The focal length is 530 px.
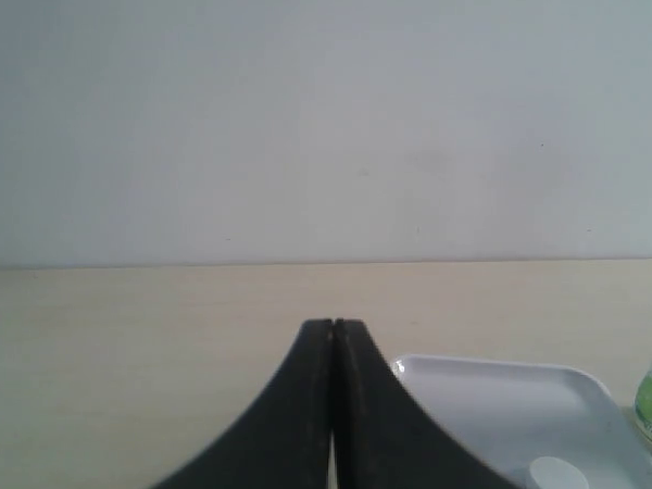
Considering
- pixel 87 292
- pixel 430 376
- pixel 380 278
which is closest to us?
pixel 430 376

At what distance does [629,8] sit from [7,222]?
76.6cm

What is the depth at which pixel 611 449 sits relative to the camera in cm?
42.4

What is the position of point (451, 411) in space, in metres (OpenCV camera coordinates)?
(0.105, 0.139, 0.457)

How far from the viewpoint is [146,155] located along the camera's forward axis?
24.49 inches

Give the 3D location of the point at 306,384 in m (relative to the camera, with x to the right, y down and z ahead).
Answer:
(-0.003, 0.023, 0.089)

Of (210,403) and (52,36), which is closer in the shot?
(210,403)

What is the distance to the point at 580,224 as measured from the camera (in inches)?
28.94

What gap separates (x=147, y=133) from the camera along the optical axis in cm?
61.0

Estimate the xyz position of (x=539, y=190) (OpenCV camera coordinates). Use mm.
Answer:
(282, -71, 703)

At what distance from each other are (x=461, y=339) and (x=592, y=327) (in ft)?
0.507

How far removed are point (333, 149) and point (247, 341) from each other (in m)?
0.252

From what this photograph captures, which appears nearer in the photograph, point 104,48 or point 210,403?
point 210,403

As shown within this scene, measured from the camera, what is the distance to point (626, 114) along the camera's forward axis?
2.186 feet

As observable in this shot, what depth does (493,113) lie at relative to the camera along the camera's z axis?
25.42 inches

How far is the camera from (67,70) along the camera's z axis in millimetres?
569

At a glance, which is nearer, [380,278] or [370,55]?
[370,55]

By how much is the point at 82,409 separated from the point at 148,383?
0.054 meters

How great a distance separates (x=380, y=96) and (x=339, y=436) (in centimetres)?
56.5

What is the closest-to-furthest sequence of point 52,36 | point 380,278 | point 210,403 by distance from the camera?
point 210,403 < point 52,36 < point 380,278

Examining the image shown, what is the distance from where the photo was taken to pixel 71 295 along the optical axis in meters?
0.616

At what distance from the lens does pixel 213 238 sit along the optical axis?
683mm

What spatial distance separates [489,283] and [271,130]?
33.2cm
